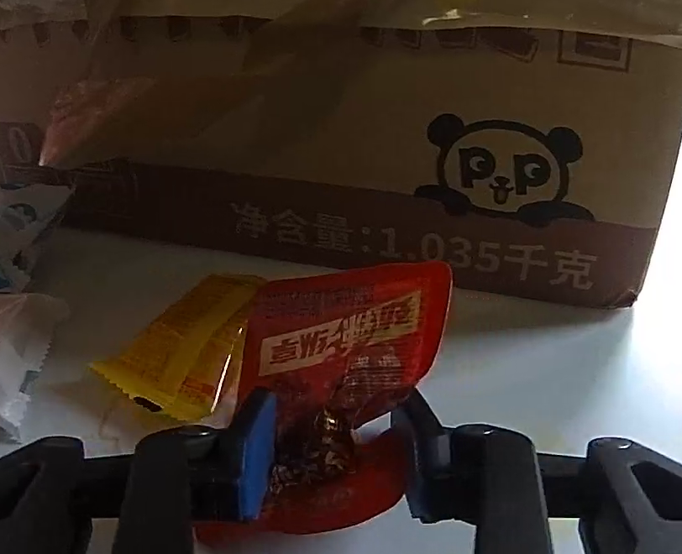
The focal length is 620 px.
> Give me the range from the camera to the point at (547, 381). Use inches.
Maybe 7.2 in.
> depth of the red packet near (336, 360)
Use inches.
That's 5.2 in.
